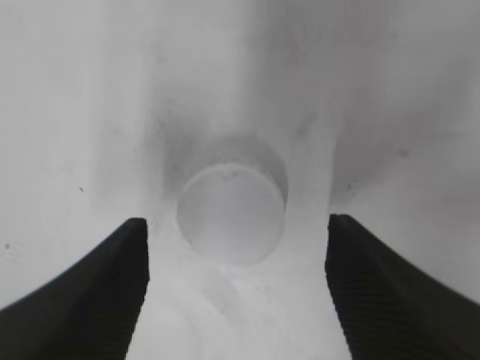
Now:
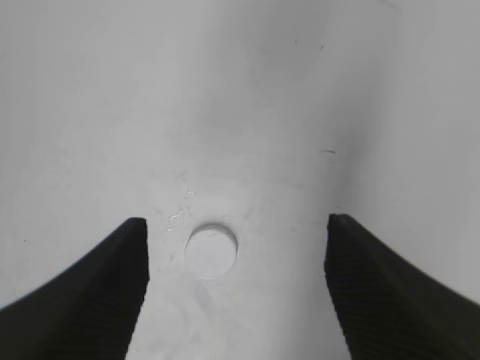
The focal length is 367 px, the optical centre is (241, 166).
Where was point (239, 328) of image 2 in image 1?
[299, 343]
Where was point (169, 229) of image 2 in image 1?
[144, 165]
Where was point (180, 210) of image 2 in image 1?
[159, 124]
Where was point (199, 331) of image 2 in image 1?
[224, 350]
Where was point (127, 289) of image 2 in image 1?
on the gripper
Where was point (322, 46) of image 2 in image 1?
out of view
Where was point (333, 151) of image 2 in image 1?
out of view
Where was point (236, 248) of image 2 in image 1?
[283, 195]
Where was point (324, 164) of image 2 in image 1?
out of view
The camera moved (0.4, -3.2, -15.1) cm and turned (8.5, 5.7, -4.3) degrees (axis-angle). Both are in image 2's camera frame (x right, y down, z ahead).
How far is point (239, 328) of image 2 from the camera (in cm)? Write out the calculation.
Match in image 1: (299, 343)
Lens distortion: small
Without the rotation = (299, 343) rotated by (-8.5, -5.7, 4.3) degrees = (249, 417)
Shift in y = 417 - 328 = 89 px
Pixels from centre = 417 - 166 = 251 px
Depth = (focal length * move down - pixels from centre * move ahead) / shift = (367 * (-3.2) - 251 * (-15.1)) / 89 = (-1174.4 - (-3790.1)) / 89 = 2615.7 / 89 = 29.4 cm
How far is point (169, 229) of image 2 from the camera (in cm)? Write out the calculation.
Match in image 1: (144, 165)
Lens distortion: small
Without the rotation = (144, 165) rotated by (-8.5, -5.7, 4.3) degrees = (101, 212)
Shift in x = 101 - 169 = -68 px
Pixels from centre = 101 - 241 = -140 px
Depth = (focal length * move right - pixels from centre * move ahead) / shift = (367 * 0.4 - (-140) * (-15.1)) / (-68) = (146.8 - 2114) / (-68) = -1967.2 / (-68) = 28.9 cm
